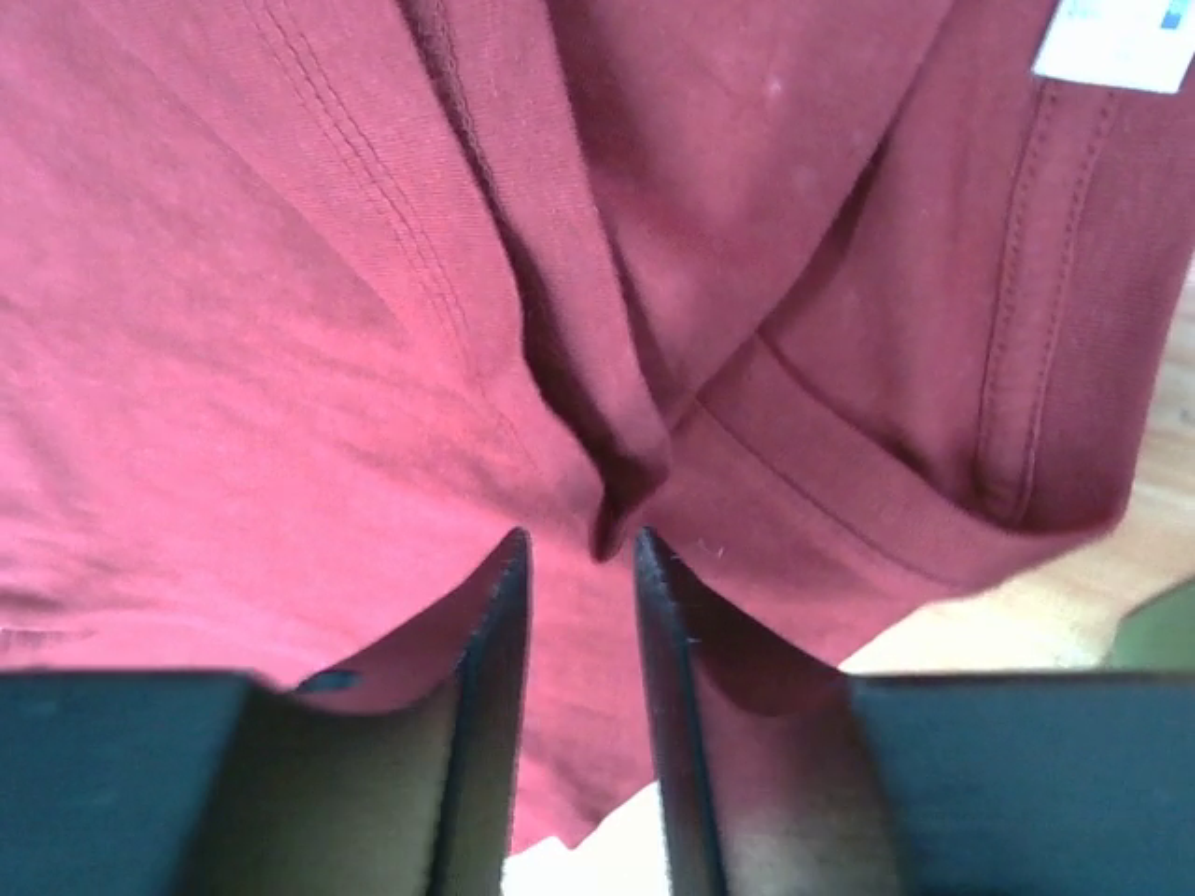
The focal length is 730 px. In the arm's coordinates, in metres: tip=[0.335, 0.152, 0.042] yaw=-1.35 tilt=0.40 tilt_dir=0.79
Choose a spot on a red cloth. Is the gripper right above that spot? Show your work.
Red cloth: pixel (379, 284)
Going straight down, the gripper lands at: (590, 526)
Gap right in the image ≈ -0.040 m
Gap up in the image ≈ 0.050 m
Image right, in the arm's axes = (cos(yaw), sin(yaw)) = (cos(-1.35), sin(-1.35)) = (0.219, -0.976)
Image up, in the arm's axes = (-sin(yaw), cos(yaw)) = (0.976, 0.219)
Move = gap right * image right + gap up * image up = -0.040 * (0.219, -0.976) + 0.050 * (0.976, 0.219) = (0.040, 0.050) m
Goal = tip + move = (0.335, 0.152) + (0.040, 0.050) = (0.375, 0.202) m
Length of the move = sqrt(0.040^2 + 0.050^2) = 0.064 m
Lined up (within 0.02 m)? 0.064 >= 0.02, so no
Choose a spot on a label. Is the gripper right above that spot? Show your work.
Label: pixel (1134, 45)
Going straight down, the gripper lands at: (590, 526)
Gap right in the image ≈ 0.077 m
Gap up in the image ≈ 0.089 m
Image right, in the arm's axes = (cos(yaw), sin(yaw)) = (cos(-1.35), sin(-1.35)) = (0.219, -0.976)
Image up, in the arm's axes = (-sin(yaw), cos(yaw)) = (0.976, 0.219)
Move = gap right * image right + gap up * image up = 0.077 * (0.219, -0.976) + 0.089 * (0.976, 0.219) = (0.104, -0.056) m
Goal = tip + move = (0.335, 0.152) + (0.104, -0.056) = (0.439, 0.096) m
Length of the move = sqrt(0.104^2 + (-0.056)^2) = 0.118 m
Lined up (within 0.02 m)? 0.118 >= 0.02, so no
